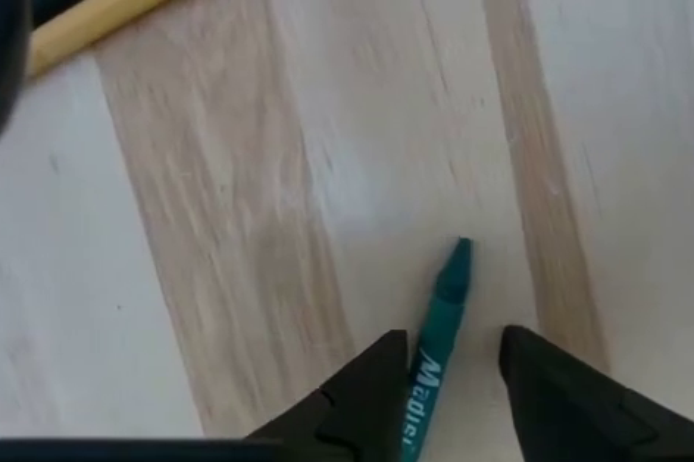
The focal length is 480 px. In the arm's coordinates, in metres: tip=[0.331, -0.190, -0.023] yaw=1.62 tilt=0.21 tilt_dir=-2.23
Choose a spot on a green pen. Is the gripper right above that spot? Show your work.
Green pen: pixel (447, 302)
Where the gripper would land: (460, 352)
Error right in the picture ≈ -0.001 m
Error up in the picture ≈ 0.017 m
Picture right, in the arm's axes = (cos(yaw), sin(yaw)) = (cos(1.62), sin(1.62)) = (-0.049, 0.999)
Picture up, in the arm's axes = (-sin(yaw), cos(yaw)) = (-0.999, -0.049)
Move = error right * picture right + error up * picture up = -0.001 * (-0.049, 0.999) + 0.017 * (-0.999, -0.049) = (-0.017, -0.002) m
Target = tip + move = (0.331, -0.190) + (-0.017, -0.002) = (0.314, -0.192) m
Distance to move = sqrt((-0.017)^2 + (-0.002)^2) = 0.017 m
Lined up (within 0.02 m)? 0.017 < 0.02, so yes
